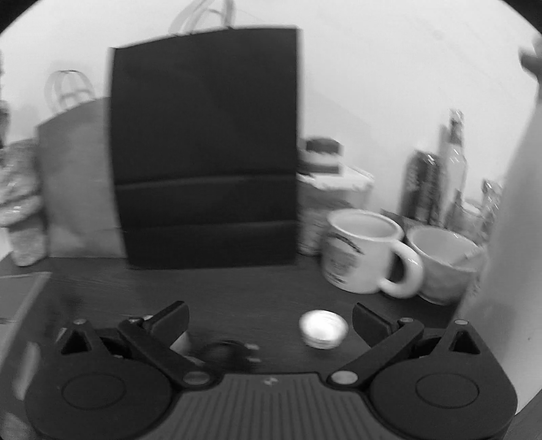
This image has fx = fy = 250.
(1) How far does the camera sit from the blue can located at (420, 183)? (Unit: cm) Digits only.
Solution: 40.4
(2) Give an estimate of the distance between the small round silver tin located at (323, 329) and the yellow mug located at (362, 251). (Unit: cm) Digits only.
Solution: 10.2
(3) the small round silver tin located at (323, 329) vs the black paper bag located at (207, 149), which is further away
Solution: black paper bag
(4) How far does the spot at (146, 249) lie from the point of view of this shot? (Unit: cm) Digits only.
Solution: 33.1
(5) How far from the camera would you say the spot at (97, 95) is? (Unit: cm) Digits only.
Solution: 30.9
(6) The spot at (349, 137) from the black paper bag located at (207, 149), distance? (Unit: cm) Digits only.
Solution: 26.2
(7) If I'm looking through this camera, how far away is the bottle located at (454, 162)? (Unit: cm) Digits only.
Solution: 39.1
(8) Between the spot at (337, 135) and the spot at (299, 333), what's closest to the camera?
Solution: spot at (299, 333)
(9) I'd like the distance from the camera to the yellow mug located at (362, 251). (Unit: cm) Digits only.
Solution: 27.1
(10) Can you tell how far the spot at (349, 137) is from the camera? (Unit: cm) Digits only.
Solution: 40.8
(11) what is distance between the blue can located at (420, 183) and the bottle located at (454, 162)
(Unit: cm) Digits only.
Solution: 10.4
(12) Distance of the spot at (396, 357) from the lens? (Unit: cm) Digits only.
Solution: 6.5
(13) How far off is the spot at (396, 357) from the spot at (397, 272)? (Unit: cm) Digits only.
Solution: 26.4
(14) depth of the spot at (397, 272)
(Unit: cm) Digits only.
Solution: 29.7
